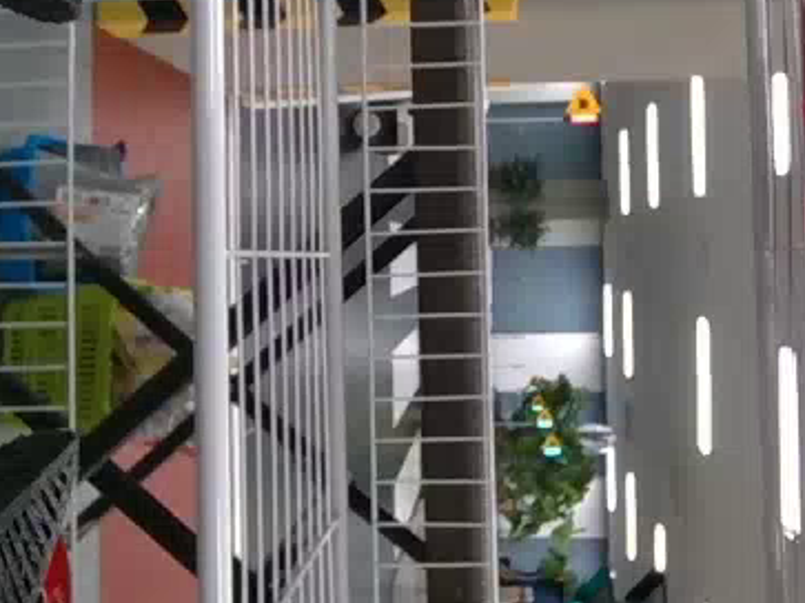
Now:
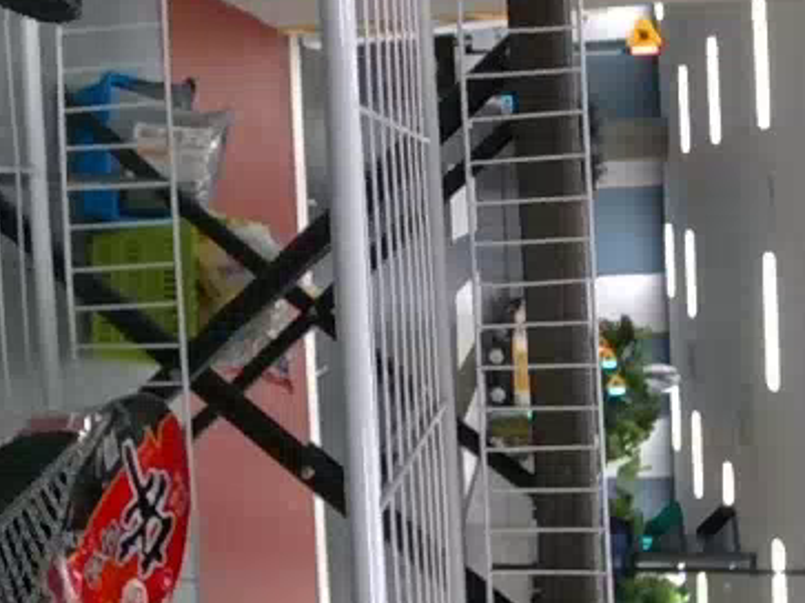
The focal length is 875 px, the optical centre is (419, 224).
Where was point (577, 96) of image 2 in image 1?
[478, 211]
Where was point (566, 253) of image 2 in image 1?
[463, 369]
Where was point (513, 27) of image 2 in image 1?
[418, 144]
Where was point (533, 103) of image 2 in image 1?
[435, 218]
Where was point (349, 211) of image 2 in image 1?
[213, 370]
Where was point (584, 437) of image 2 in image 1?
[476, 554]
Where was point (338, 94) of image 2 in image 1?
[206, 252]
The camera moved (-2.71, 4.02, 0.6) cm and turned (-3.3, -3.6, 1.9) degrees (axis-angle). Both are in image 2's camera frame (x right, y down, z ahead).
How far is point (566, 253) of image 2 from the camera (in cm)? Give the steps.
In image 1: (463, 369)
Lens distortion: small
With the camera's turn undone = (463, 369) rotated by (3.3, 3.6, -1.9) degrees = (522, 316)
Parallax in y = 316 - 253 = 63 px
Pixels from centre = 316 - 224 = 92 px
Depth = (focal length * move down - pixels from centre * move ahead) / parallax = (875 * 4.02 - 92 * 0.6) / 63 = (3517.5 - 55.2) / 63 = 3462.3 / 63 = 55.0 cm
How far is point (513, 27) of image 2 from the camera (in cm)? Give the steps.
In image 1: (418, 144)
Lens distortion: small
With the camera's turn undone = (418, 144) rotated by (3.3, 3.6, -1.9) degrees = (470, 92)
Parallax in y = 92 - 27 = 65 px
Pixels from centre = 92 - 224 = -132 px
Depth = (focal length * move down - pixels from centre * move ahead) / parallax = (875 * 4.02 - (-132) * 0.6) / 65 = (3517.5 - (-79.2)) / 65 = 3596.7 / 65 = 55.3 cm
